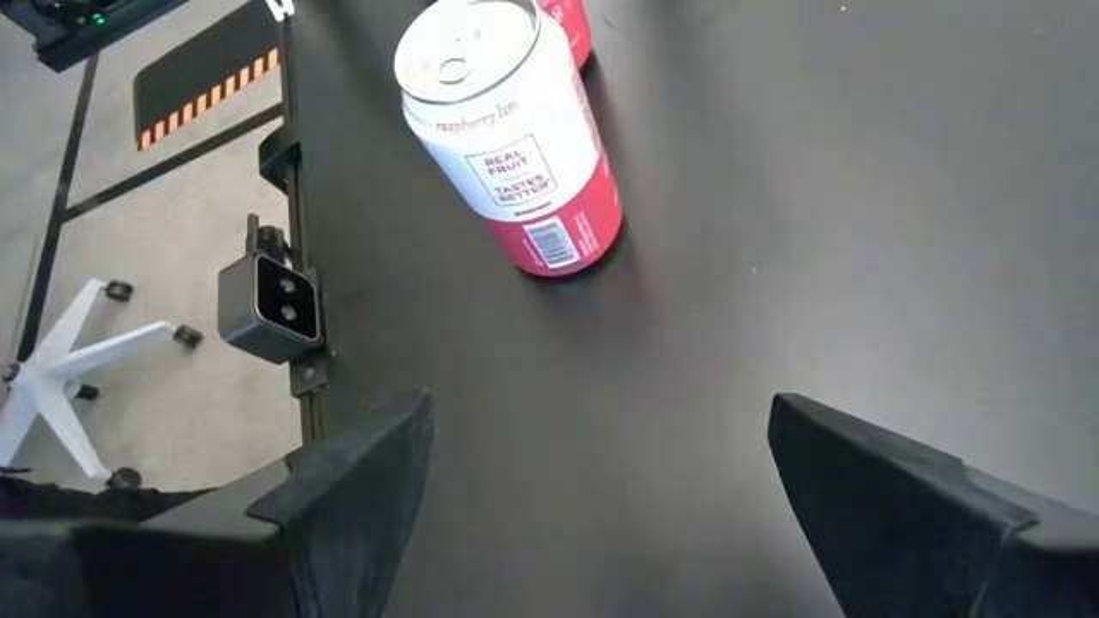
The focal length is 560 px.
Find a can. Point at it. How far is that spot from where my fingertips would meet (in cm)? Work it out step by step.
Where the fingertips would meet: pixel (606, 407), depth ≈ 10.9 cm
Can: pixel (498, 112), depth ≈ 18.7 cm
Ahead = object depth - fingertip depth = 18.7 - 10.9 = 7.8 cm
Right of the fingertips ≈ -2.9 cm
Down from the fingertips ≈ -8.6 cm
Straight-line distance = √(ahead² + right² + down²) = √(7.8² + (-2.9)² + (-8.6)²) = 12.0 cm
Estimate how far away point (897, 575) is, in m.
0.073
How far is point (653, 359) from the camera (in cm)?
25.3
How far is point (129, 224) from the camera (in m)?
1.854
